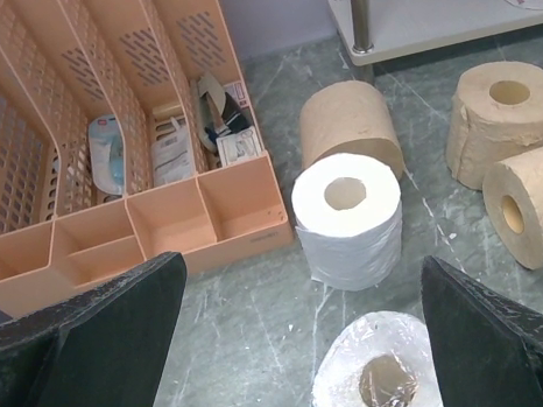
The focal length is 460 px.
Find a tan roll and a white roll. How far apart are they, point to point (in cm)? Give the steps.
Tan roll: pixel (510, 105), depth ≈ 47.8 cm
White roll: pixel (347, 195), depth ≈ 45.7 cm
Gap across the image ≈ 19.8 cm
Depth gap = 47.8 − 45.7 = 2.1 cm
Distance = √(gap across the image² + depth gap²) = √(19.8² + 2.1²) = 19.9 cm
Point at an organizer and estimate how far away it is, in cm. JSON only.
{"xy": [78, 26], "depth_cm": 51.9}
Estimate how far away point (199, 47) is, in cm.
65.8
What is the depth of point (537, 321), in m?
0.089
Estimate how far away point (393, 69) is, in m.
0.713
